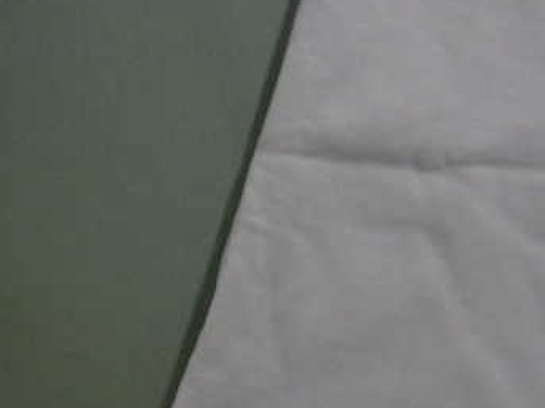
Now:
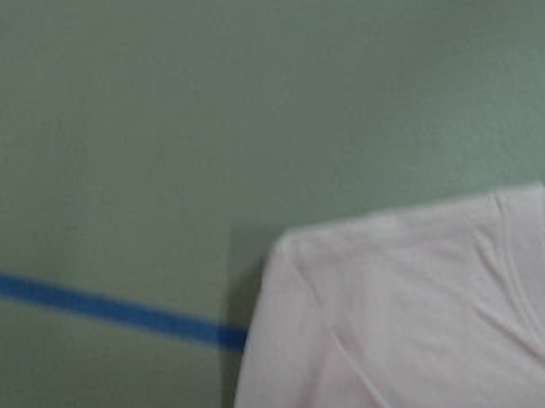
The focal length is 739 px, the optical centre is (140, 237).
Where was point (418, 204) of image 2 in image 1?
out of view
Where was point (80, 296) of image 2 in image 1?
out of view
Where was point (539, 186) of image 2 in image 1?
out of view
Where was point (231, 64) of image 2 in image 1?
out of view
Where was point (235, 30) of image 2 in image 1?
out of view
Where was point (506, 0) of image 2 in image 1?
out of view
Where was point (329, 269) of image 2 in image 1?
out of view
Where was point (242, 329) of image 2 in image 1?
out of view
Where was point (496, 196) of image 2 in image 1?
out of view
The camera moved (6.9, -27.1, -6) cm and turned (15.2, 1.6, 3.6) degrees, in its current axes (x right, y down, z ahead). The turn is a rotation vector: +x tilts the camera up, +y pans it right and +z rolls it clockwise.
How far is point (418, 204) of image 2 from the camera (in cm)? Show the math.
Same point in image 1: out of view, so can't triangulate
Depth ≈ 33.7 cm
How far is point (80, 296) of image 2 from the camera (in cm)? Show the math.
Same point in image 1: out of view, so can't triangulate
Depth ≈ 31.7 cm
